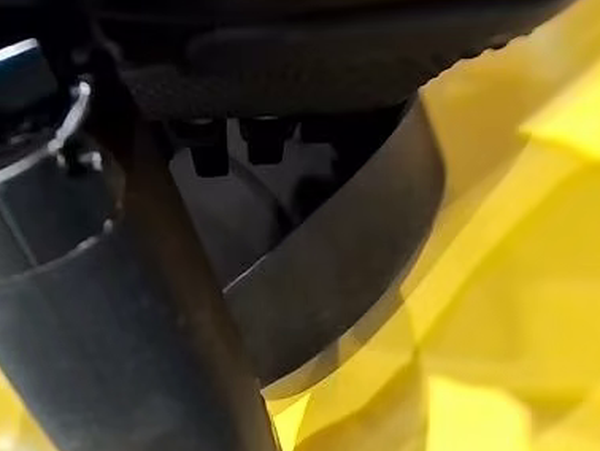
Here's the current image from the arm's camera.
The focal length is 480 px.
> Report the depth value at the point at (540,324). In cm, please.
11.1 cm
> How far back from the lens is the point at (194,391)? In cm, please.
6.5 cm
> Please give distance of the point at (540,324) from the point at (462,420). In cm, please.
2.6 cm
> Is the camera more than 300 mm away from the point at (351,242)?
no
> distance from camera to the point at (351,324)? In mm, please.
132 mm
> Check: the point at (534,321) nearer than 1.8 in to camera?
no
